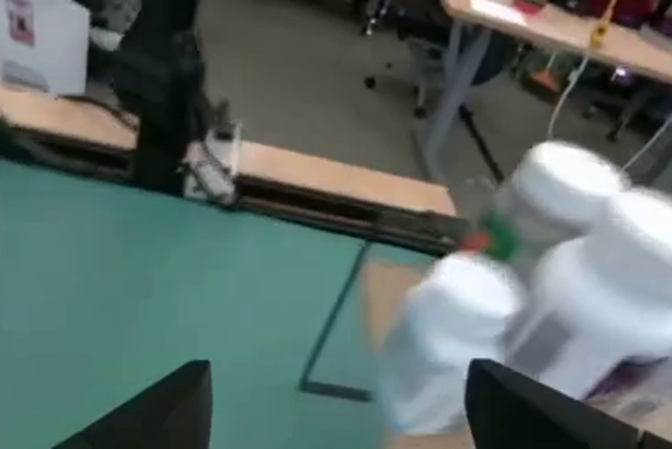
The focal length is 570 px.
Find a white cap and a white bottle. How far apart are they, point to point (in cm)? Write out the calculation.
White cap: at (662, 252), depth: about 20.8 cm
White bottle: at (461, 306), depth: about 23.3 cm
Offset in the image plane: about 7.1 cm
Depth offset = 23.3 - 20.8 = 2.5 cm
Straight-line distance = sqrt(offset in the image plane^2 + depth offset^2) = sqrt(7.1^2 + 2.5^2) = 7.5 cm
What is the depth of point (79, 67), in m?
2.24
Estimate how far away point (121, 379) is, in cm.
42.5
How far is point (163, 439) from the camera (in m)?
0.08
